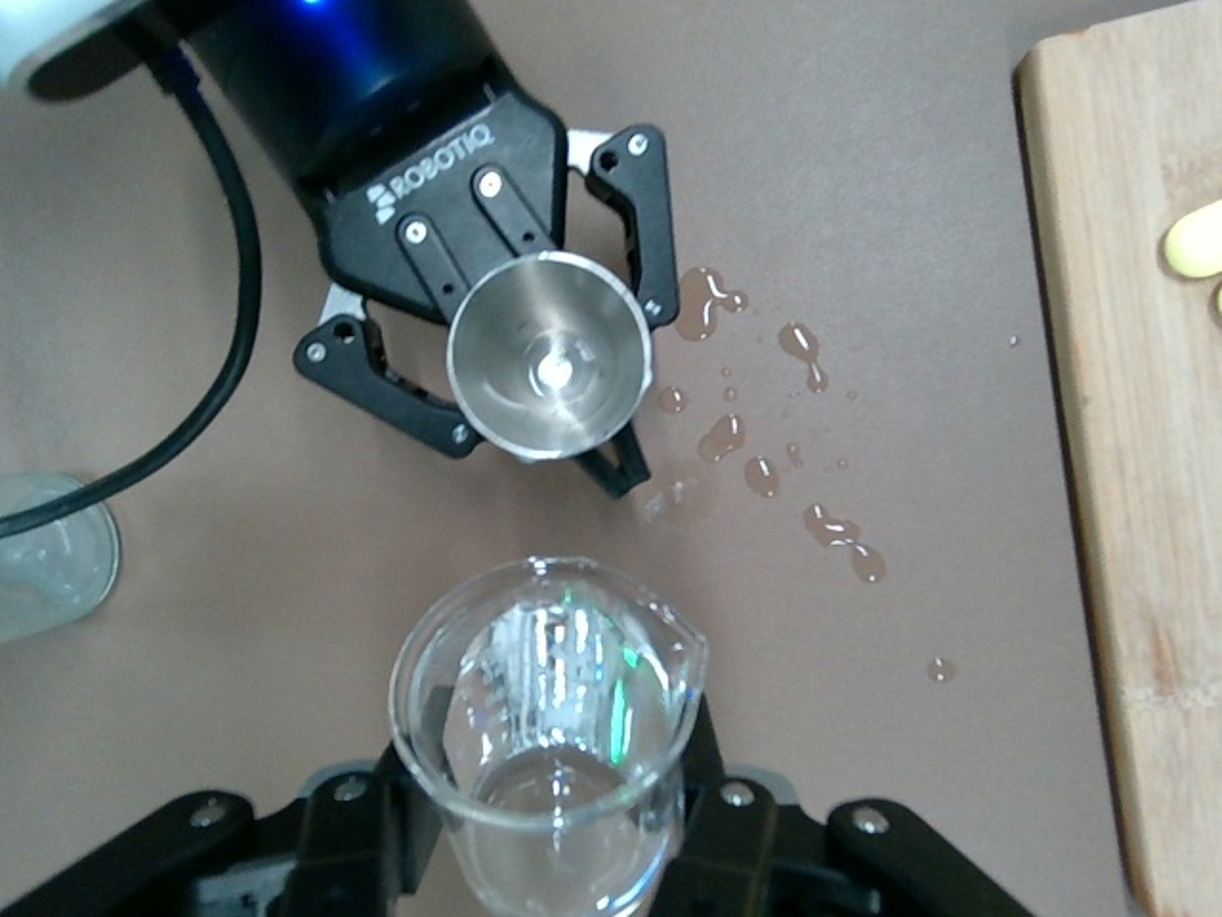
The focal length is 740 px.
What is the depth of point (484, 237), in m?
0.176
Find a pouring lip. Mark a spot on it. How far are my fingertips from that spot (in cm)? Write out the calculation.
Where the fingertips would meet: at (566, 730), depth ≈ 16.4 cm
Pouring lip: at (461, 803), depth ≈ 11.9 cm
Forward = object depth - fingertip depth = 11.9 - 16.4 = -4.5 cm
Right of the fingertips ≈ -1.4 cm
Down from the fingertips ≈ -0.4 cm
Straight-line distance = sqrt(forward^2 + right^2 + down^2) = sqrt((-4.5)^2 + (-1.4)^2 + (-0.4)^2) = 4.7 cm
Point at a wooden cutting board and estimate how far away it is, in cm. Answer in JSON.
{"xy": [1121, 96], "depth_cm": 25.1}
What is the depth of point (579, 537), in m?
0.309
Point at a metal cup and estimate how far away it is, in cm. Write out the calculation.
Location: (548, 371)
Edge pixels: (513, 260), (585, 451)
Size in the image = sqrt((585 - 513)^2 + (451 - 260)^2) = 204 px
True size ≈ 4.3 cm
Depth = focal length * true size / size in the image = 740 * 4.3 / 204 = 15.6 cm
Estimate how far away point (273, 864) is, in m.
0.105
